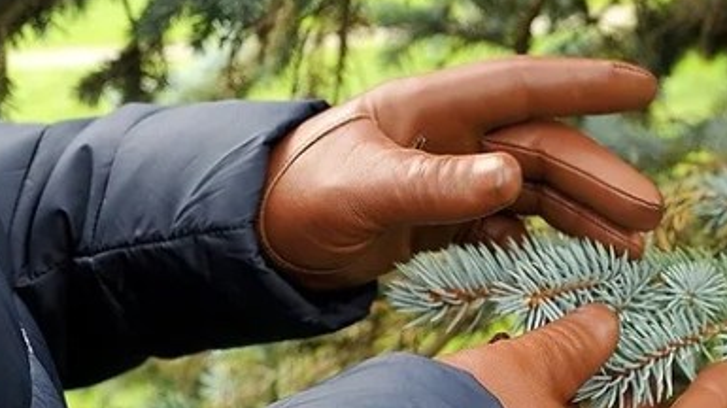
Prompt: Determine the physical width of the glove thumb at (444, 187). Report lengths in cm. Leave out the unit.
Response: 2.9

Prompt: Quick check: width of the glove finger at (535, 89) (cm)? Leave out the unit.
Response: 2.8

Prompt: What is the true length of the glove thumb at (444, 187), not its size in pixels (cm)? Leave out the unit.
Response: 6.7

